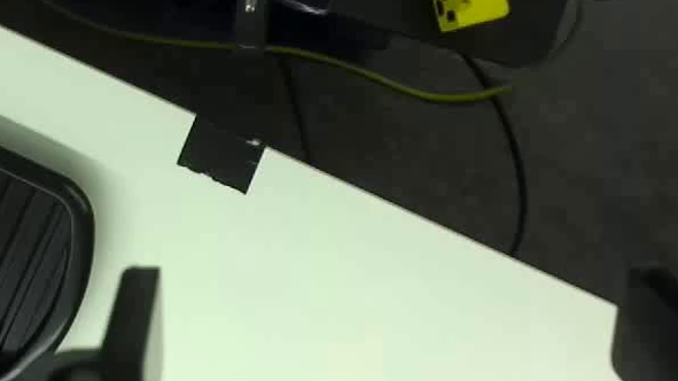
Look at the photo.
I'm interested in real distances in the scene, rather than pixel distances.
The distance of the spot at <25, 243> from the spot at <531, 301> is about 0.331 m.
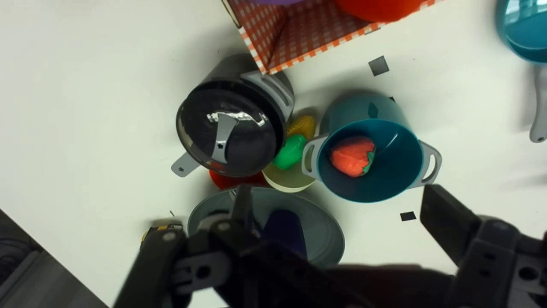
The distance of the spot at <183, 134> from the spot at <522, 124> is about 0.406 m.
